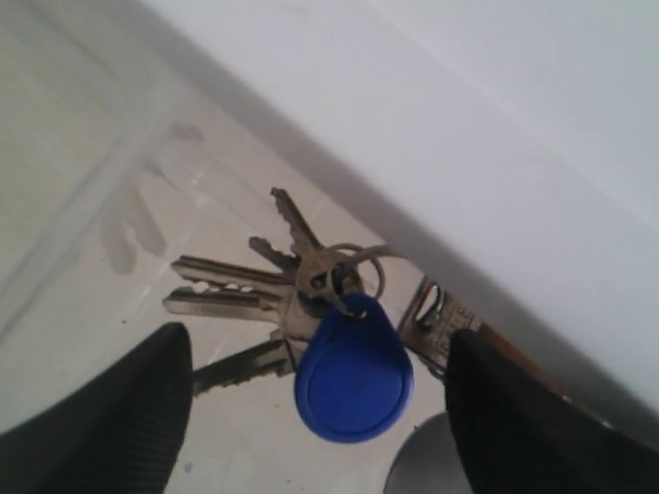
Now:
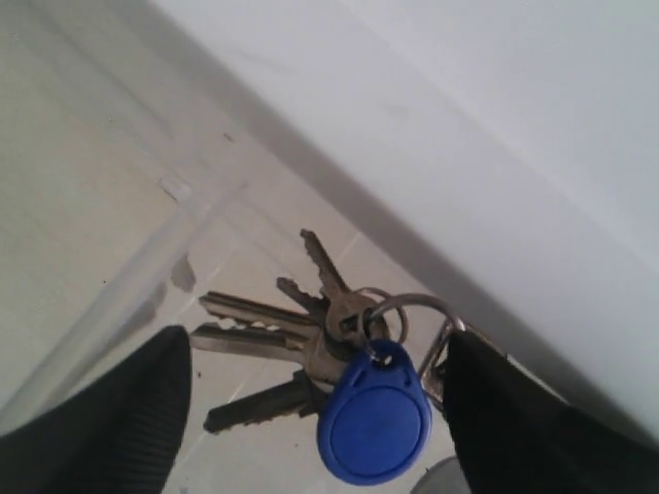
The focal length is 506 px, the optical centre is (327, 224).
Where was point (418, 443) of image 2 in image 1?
moved
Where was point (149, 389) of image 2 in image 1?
on the gripper
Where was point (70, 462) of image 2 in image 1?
on the gripper
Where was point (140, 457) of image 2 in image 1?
on the gripper
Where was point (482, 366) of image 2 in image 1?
on the gripper
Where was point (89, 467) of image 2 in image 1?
on the gripper
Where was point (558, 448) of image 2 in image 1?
on the gripper
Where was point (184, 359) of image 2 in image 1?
on the gripper
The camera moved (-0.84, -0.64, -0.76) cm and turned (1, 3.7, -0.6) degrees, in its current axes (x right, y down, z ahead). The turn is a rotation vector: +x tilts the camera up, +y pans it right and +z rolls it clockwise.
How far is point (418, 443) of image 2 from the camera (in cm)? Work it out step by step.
Same point in image 1: it moved, so can't triangulate
Depth by eye: about 12.0 cm
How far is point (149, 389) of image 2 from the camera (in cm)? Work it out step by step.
Same point in image 1: it moves with the camera, so can't triangulate
Depth by eye: about 9.0 cm
